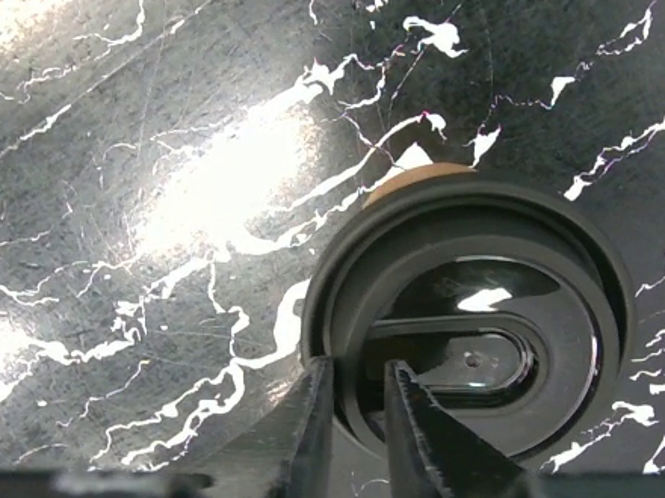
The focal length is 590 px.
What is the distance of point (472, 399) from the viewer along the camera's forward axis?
0.487ft

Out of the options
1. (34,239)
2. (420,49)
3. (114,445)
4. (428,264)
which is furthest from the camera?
(114,445)

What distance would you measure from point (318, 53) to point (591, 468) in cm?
22.7

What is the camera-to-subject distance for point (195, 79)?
22.7cm

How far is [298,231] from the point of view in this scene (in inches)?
9.60

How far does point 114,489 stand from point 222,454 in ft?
0.18

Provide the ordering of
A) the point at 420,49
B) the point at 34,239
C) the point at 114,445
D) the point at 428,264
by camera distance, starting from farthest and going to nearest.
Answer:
the point at 114,445 > the point at 34,239 > the point at 420,49 > the point at 428,264

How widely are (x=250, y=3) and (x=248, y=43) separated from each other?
1.3cm

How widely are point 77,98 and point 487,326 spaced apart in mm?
178

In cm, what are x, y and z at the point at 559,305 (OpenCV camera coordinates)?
(5.3, 1.3, 13.6)

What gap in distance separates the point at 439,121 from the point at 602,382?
0.12m

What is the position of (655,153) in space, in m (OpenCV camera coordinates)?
(0.125, -0.037, 0.225)

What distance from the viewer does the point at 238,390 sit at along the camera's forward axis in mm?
269

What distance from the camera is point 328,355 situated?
152 mm

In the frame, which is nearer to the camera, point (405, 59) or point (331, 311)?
point (331, 311)

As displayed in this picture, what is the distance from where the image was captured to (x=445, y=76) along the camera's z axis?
0.726ft

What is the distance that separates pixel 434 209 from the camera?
0.470ft

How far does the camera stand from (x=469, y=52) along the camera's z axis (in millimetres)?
218

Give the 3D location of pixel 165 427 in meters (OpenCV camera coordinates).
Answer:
(-0.079, 0.085, 0.278)

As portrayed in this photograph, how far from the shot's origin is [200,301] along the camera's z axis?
0.840ft

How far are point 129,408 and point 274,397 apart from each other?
0.225 feet

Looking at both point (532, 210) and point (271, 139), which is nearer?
point (532, 210)

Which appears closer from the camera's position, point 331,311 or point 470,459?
point 470,459
